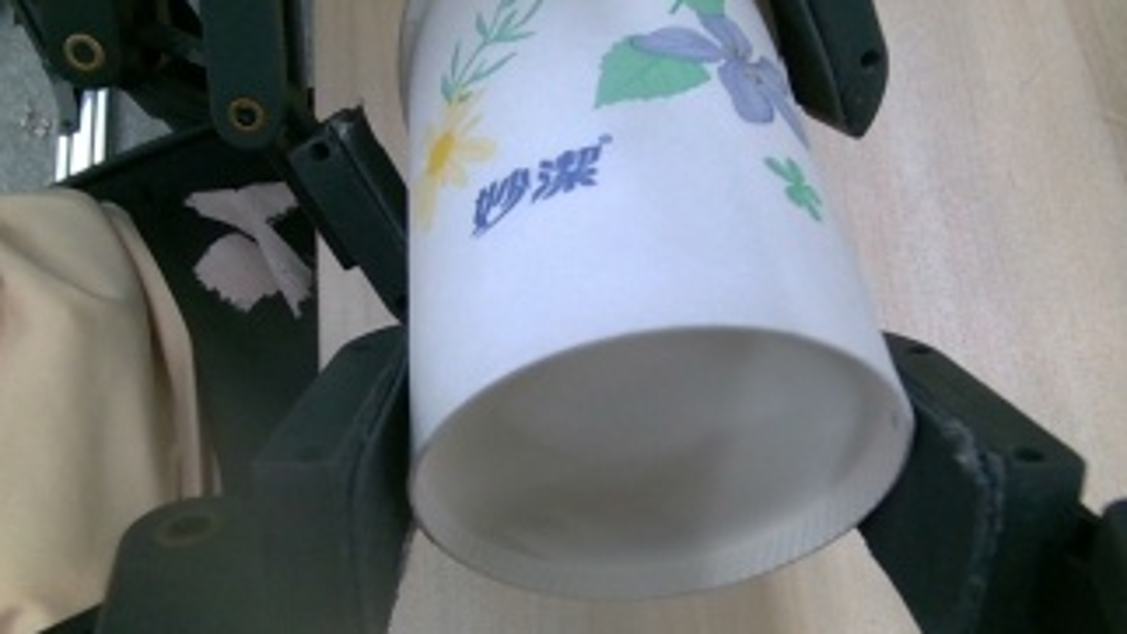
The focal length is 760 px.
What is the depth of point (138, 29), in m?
0.104
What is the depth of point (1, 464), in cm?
22.0
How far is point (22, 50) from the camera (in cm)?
105.0
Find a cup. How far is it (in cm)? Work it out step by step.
Pixel: (663, 422)
Edge pixels: (412, 259), (846, 248)
Size in pixels = sqrt((846 - 412)^2 + (259 - 248)^2) = 434 px
Actual size ≈ 4.1 cm
Depth = focal length * actual size / size in pixels = 760 * 4.1 / 434 = 7.2 cm
